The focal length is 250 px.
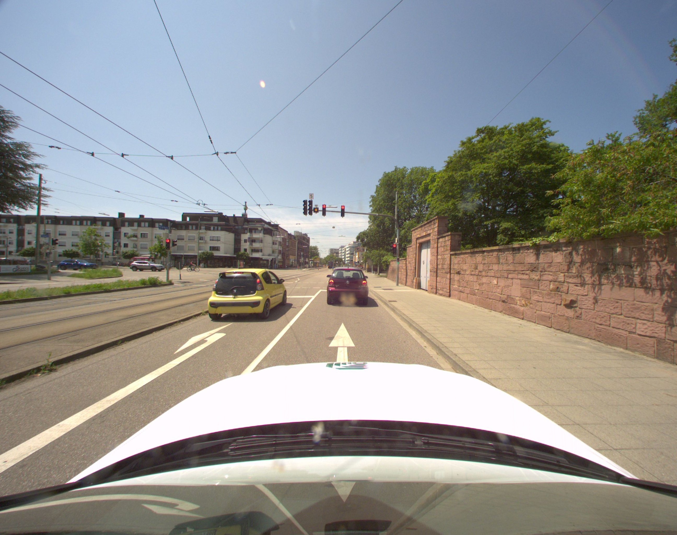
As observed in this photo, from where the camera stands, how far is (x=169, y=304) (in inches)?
362

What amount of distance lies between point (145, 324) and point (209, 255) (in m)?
65.5

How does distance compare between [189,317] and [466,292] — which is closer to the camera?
[189,317]

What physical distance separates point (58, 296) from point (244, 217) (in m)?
71.3

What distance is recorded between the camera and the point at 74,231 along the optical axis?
2607 inches

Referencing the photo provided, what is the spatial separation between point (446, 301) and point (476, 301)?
1235mm

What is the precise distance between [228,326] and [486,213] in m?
17.4

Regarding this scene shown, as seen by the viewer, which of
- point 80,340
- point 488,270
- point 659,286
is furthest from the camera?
point 488,270

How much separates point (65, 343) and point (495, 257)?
10404 mm

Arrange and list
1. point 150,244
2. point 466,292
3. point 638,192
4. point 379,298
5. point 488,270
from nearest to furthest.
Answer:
1. point 638,192
2. point 488,270
3. point 466,292
4. point 379,298
5. point 150,244

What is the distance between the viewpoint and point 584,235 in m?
4.62

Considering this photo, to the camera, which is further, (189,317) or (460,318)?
(189,317)

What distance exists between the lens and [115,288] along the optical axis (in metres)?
12.6

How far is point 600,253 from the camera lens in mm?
4589

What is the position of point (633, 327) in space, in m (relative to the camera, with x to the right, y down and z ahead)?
(4.63, 0.97, 4.04)

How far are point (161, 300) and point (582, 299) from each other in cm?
1328

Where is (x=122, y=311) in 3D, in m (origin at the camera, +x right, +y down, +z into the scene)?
(-6.85, 1.38, 7.84)

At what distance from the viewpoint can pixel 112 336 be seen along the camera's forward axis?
16.7 ft

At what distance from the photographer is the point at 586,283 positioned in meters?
4.84

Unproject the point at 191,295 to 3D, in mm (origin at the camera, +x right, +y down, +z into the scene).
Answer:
(-7130, 1375, 11915)

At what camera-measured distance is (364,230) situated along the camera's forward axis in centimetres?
3456

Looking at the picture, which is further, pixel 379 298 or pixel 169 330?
pixel 379 298

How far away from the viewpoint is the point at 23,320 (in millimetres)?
6331
